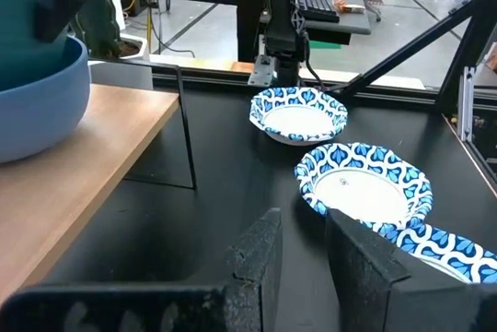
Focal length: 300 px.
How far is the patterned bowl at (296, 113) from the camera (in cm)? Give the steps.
True size ~ 17.8 cm
Edges: (249, 116), (346, 116)
Size in pixels = 346 - 249 = 97 px
Depth = focal length * true size / size in pixels = 300 * 17.8 / 97 = 55.1 cm
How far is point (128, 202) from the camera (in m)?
0.41
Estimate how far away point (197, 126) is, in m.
0.56
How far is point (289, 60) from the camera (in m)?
0.63
